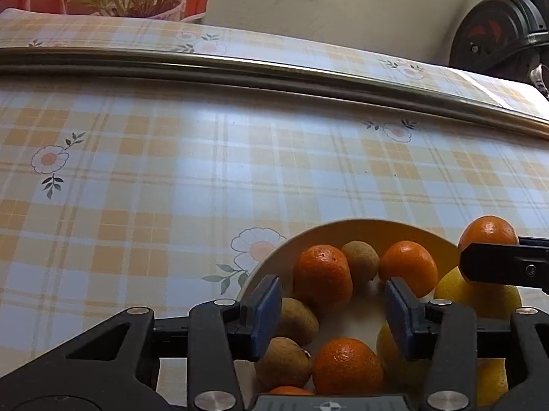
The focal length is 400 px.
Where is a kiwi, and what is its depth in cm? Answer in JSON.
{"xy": [362, 260], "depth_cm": 23.4}
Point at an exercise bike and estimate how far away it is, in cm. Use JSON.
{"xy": [523, 30], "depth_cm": 110.5}
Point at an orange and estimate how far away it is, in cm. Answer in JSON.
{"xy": [487, 233], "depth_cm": 18.5}
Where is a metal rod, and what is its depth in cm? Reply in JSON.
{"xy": [244, 75], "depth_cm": 35.5}
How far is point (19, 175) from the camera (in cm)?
22.0
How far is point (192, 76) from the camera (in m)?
0.341
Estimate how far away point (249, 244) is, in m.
0.251
